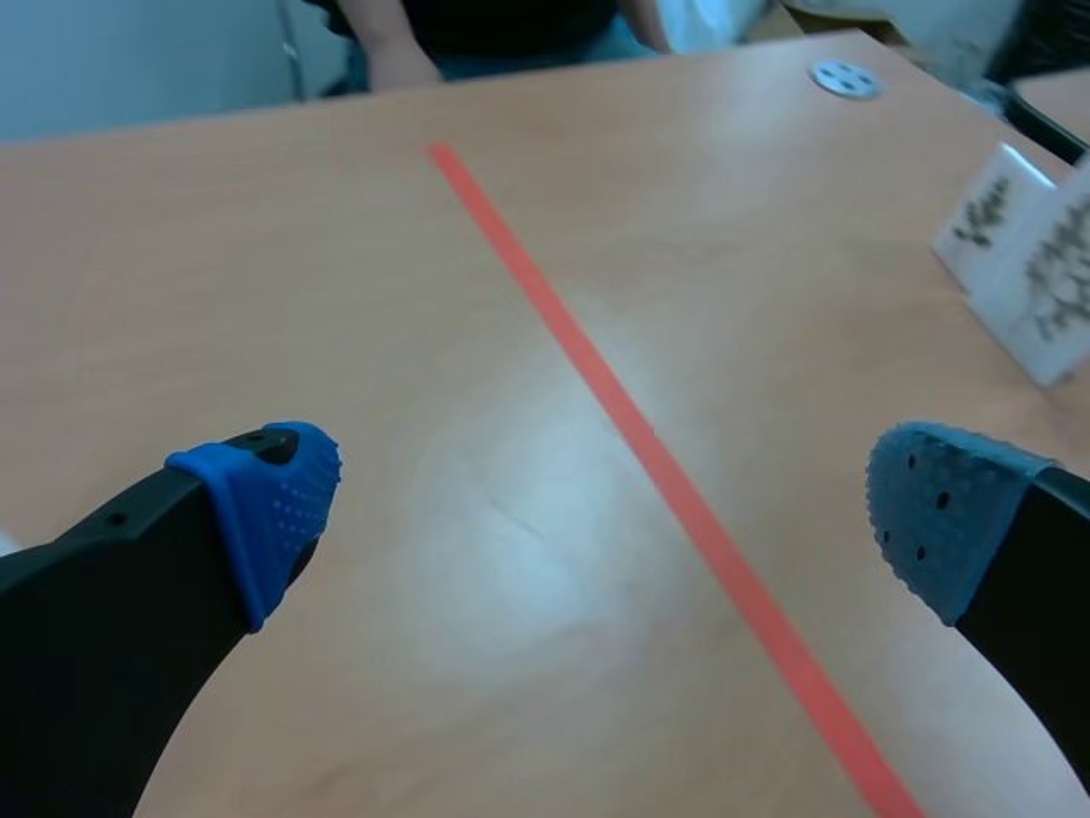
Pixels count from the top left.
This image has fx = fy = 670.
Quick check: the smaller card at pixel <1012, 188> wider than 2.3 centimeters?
Yep.
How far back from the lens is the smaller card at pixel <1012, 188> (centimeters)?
45.9
